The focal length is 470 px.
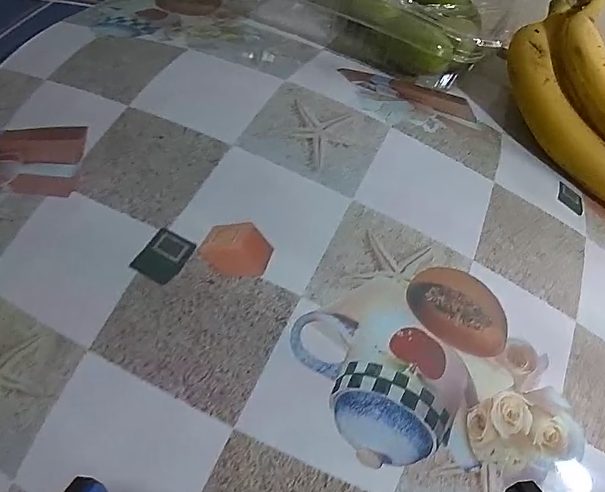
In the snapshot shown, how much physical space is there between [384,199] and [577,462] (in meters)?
0.160

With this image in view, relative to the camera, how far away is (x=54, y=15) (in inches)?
11.96

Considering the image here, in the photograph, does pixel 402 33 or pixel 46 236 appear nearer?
pixel 46 236

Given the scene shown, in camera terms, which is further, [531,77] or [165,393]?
[531,77]

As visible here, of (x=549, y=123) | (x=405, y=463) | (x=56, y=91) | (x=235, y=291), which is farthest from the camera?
(x=549, y=123)

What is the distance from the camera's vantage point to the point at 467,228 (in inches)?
9.19

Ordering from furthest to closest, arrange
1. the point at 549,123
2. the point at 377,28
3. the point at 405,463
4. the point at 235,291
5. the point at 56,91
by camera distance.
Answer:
1. the point at 377,28
2. the point at 549,123
3. the point at 56,91
4. the point at 235,291
5. the point at 405,463

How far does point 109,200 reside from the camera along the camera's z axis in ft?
0.685

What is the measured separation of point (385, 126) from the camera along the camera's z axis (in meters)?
0.264

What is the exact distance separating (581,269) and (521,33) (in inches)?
6.47

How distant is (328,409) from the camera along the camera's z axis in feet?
0.564

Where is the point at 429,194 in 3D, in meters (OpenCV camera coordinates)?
(0.067, -0.029, 0.241)

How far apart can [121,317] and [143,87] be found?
14.4 centimetres

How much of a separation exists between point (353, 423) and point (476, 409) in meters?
0.056

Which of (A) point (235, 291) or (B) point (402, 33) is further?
(B) point (402, 33)

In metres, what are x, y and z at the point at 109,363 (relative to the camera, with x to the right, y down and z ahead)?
(-0.076, 0.043, 0.167)

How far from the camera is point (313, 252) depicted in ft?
0.687

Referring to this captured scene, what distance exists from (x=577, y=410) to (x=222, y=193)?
20.1 cm

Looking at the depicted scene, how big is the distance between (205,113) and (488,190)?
0.532ft

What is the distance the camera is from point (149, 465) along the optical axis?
14.9 centimetres

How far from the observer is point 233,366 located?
175 mm

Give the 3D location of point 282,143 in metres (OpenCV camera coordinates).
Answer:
(-0.010, -0.054, 0.243)

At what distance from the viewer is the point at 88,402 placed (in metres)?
0.158
